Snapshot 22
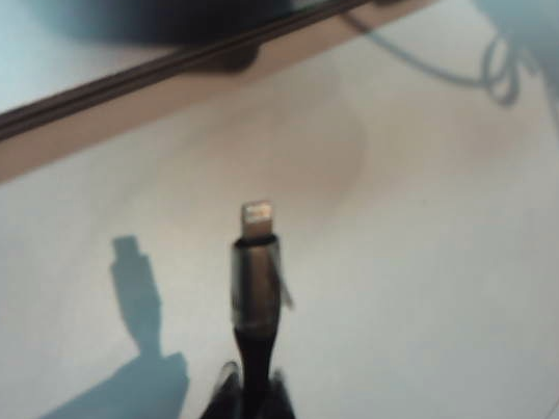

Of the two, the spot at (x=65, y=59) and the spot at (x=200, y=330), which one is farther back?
I'd go with the spot at (x=200, y=330).
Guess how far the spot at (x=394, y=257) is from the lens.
That's 0.179 m.
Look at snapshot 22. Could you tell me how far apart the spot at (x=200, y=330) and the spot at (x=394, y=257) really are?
My estimate is 0.078 m.
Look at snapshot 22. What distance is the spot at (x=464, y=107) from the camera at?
About 0.207 m from the camera.
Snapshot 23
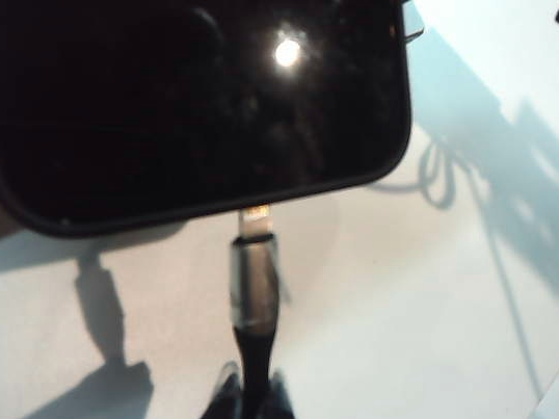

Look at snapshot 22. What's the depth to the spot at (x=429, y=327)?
About 0.180 m.
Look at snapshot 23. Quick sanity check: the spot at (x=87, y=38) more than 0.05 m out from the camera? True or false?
true
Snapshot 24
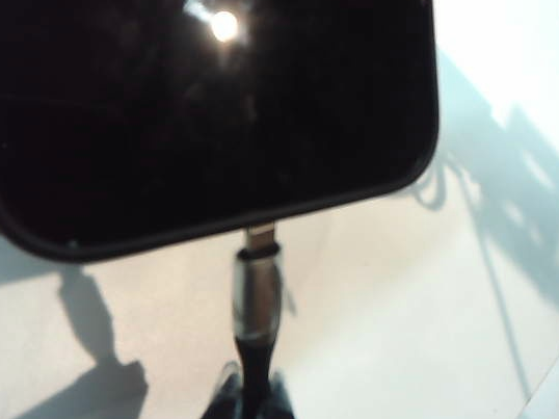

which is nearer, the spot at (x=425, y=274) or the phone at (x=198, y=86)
The phone at (x=198, y=86) is closer.
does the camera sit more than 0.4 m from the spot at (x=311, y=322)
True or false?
false
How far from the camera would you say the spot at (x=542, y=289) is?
The depth is 0.271 m.
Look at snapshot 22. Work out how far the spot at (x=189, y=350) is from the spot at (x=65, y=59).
~0.087 m
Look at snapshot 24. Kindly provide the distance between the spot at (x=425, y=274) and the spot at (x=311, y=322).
0.070 m
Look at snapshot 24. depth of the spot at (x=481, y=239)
0.254 m, roughly.
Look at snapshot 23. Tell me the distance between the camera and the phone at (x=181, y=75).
The phone at (x=181, y=75) sits about 0.080 m away.
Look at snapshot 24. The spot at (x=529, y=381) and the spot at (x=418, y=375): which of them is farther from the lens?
My answer is the spot at (x=529, y=381).
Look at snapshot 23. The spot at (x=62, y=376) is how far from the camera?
I'd estimate 0.143 m.
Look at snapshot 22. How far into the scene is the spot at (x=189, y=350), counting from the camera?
That's 0.142 m.
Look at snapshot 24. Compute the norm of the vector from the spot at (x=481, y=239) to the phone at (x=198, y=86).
Just about 0.223 m.
